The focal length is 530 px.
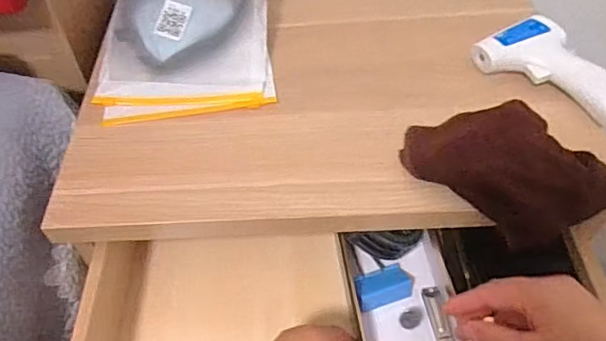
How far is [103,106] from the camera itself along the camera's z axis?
0.52 meters

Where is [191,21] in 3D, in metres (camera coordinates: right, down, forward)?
(-0.117, -0.155, 0.538)

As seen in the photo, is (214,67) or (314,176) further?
(214,67)

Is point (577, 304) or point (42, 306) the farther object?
point (42, 306)

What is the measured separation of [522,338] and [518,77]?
268 mm

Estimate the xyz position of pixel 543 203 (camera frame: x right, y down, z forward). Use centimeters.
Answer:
(19.2, 2.6, 43.8)

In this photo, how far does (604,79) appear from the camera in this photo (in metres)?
0.50

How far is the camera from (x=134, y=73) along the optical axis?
531 millimetres

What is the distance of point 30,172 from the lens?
48.2 cm

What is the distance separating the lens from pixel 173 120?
51.7 cm

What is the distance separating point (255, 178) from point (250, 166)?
0.02 m

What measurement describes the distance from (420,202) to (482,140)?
0.07 meters

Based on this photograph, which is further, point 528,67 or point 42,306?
point 528,67

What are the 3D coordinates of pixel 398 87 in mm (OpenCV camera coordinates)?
(94, -83, 532)

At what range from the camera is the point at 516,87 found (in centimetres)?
51.5

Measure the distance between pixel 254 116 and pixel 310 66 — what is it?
0.291 ft

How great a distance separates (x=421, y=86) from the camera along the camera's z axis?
0.53 meters

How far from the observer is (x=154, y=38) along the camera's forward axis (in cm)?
53.5

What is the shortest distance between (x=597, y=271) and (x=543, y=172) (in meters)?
0.10

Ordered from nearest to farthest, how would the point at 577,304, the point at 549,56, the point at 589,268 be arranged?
the point at 577,304 < the point at 589,268 < the point at 549,56

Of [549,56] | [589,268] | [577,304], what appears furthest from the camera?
[549,56]

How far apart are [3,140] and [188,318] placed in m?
0.24

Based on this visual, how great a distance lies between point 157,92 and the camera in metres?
0.53
